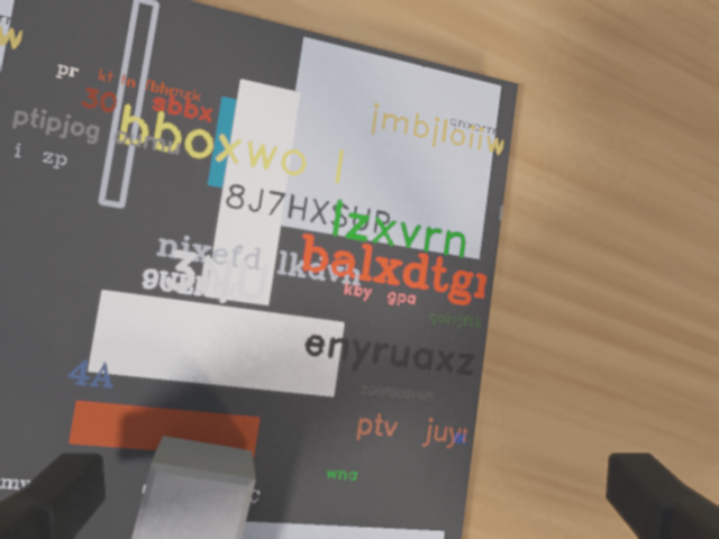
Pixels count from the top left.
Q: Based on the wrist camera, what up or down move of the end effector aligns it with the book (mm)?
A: up: 41
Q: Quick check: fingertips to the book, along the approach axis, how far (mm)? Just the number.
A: 30
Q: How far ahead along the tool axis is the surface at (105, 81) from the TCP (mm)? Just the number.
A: 31
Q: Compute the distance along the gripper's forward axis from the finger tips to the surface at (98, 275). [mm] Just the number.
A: 22
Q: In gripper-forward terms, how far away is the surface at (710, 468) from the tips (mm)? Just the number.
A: 61
